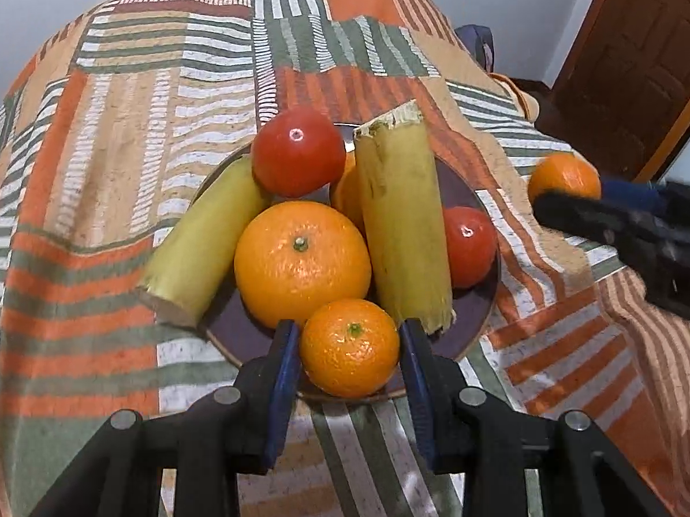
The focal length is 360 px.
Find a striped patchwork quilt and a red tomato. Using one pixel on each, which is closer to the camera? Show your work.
Striped patchwork quilt: at (79, 201), depth ≈ 19.2 cm
Red tomato: at (298, 152), depth ≈ 17.2 cm
Comparison: 17.2 < 19.2
Closer to the camera: red tomato
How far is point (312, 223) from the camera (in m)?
0.161
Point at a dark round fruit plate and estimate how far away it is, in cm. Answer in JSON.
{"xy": [227, 323], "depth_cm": 16.9}
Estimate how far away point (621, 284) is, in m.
0.241
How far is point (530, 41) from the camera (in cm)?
157.4
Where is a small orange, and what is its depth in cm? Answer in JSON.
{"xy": [349, 341], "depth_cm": 10.4}
